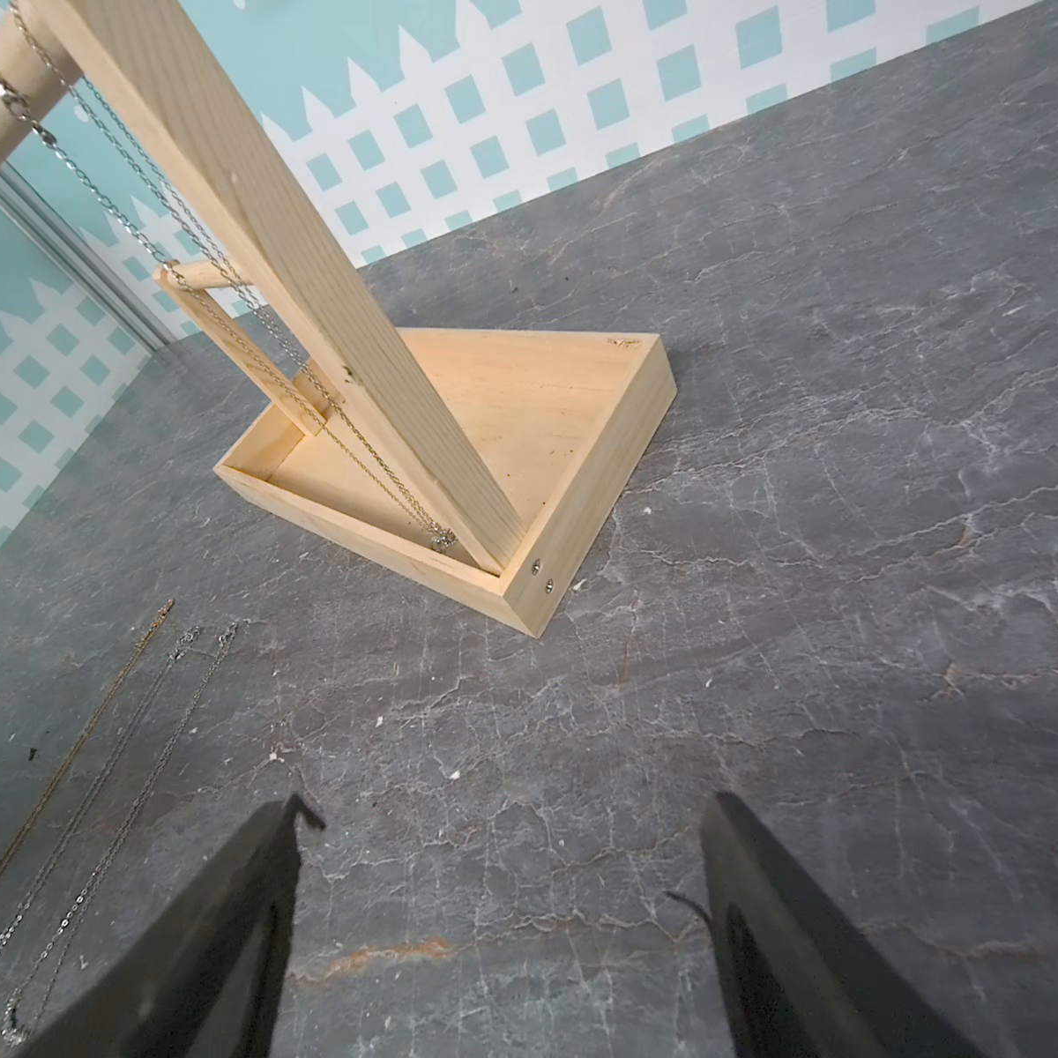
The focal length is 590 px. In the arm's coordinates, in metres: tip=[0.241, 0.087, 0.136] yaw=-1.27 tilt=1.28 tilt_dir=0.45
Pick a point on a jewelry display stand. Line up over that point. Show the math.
Jewelry display stand: pixel (502, 428)
Where the gripper would land: (689, 987)
Error right in the picture ≈ -0.055 m
Error up in the picture ≈ 0.266 m
Picture right, in the arm's axes = (cos(yaw), sin(yaw)) = (cos(-1.27), sin(-1.27)) = (0.296, -0.955)
Picture up, in the arm's axes = (-sin(yaw), cos(yaw)) = (0.955, 0.296)
Move = error right × picture right + error up × picture up = -0.055 × (0.296, -0.955) + 0.266 × (0.955, 0.296) = (0.238, 0.131) m
Goal = tip + move = (0.241, 0.087) + (0.238, 0.131) = (0.479, 0.218) m
Length of the move = √(0.238² + 0.131²) = 0.272 m
Lined up already (within 0.02 m)? 0.272 ≥ 0.02, so no
